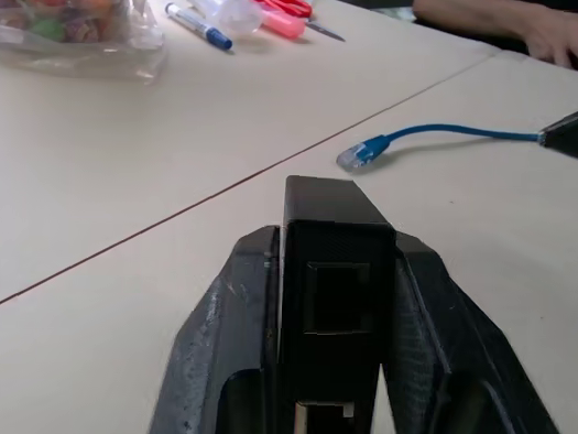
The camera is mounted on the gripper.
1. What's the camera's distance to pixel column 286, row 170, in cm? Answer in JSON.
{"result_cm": 22.4}
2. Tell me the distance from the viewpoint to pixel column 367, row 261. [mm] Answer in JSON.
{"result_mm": 75}
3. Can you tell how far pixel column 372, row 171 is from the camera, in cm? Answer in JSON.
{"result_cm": 23.7}
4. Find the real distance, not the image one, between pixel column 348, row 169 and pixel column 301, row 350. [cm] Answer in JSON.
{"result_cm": 16.7}
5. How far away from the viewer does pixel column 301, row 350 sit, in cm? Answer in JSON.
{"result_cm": 7.8}
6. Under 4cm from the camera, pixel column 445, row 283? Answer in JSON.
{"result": false}
